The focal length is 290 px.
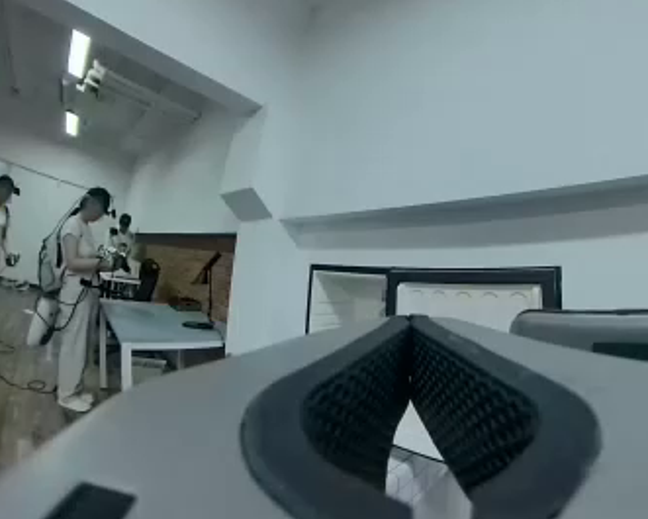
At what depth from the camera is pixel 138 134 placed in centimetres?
441.5

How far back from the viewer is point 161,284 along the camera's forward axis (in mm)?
3395

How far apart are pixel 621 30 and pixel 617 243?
0.732 meters

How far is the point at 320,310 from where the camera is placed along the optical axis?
106.7 centimetres

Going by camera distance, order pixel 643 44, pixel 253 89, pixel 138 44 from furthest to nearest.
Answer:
pixel 253 89
pixel 138 44
pixel 643 44

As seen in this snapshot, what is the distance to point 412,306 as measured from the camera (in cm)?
68.1

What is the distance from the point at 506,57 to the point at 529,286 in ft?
2.828

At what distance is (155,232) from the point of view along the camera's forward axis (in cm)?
347.3

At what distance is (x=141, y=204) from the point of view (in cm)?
432.4

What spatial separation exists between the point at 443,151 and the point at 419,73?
41.1 cm

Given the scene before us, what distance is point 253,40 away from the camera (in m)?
1.458

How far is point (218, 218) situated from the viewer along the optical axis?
2.277 metres

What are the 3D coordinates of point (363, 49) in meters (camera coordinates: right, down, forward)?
(0.160, -1.085, 1.284)

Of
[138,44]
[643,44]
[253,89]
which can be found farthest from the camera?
[253,89]

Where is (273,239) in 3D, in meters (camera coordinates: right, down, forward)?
(-0.269, -0.099, 1.606)

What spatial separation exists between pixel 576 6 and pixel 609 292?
1025mm

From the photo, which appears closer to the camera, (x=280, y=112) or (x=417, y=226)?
(x=417, y=226)

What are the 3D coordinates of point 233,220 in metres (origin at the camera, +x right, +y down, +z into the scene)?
(-0.631, -0.255, 2.096)

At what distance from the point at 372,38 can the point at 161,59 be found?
43.25 inches

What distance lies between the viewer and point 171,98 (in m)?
2.877

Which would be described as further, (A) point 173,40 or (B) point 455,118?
(A) point 173,40

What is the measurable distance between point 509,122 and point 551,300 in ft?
2.095
